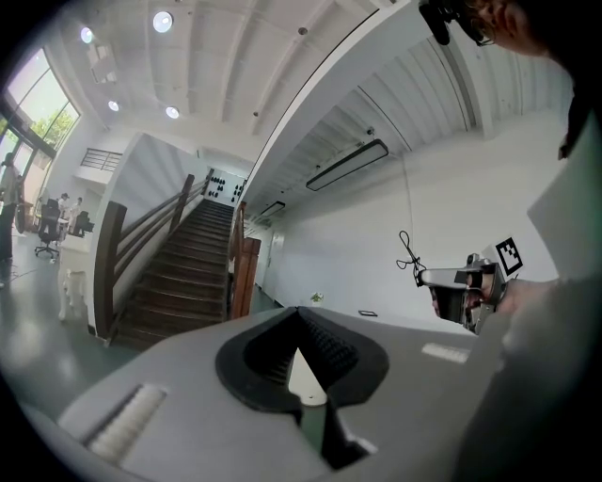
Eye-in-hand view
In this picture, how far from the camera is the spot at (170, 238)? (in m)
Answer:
2.159 meters.
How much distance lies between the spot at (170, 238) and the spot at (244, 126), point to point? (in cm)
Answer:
445.8 centimeters.
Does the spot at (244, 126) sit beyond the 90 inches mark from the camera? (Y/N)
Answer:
Y.
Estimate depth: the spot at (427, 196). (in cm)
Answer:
113.4 centimeters.
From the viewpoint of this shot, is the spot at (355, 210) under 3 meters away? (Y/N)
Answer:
Y.
